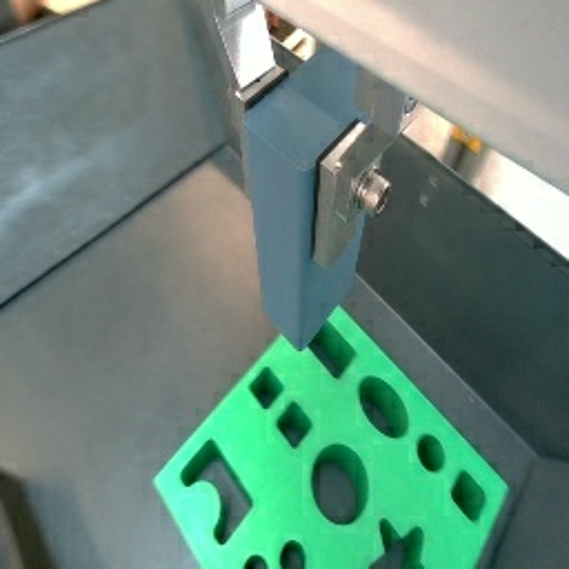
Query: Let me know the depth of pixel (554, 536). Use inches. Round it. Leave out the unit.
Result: 12
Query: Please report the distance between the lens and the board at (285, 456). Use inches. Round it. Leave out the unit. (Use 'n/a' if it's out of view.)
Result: 13
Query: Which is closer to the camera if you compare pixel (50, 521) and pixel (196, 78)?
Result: pixel (50, 521)
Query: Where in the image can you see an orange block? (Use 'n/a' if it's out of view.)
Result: n/a
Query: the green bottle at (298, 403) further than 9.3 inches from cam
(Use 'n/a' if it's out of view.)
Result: n/a
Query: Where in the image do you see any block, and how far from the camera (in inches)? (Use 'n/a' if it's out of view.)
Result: (285, 225), 5 inches
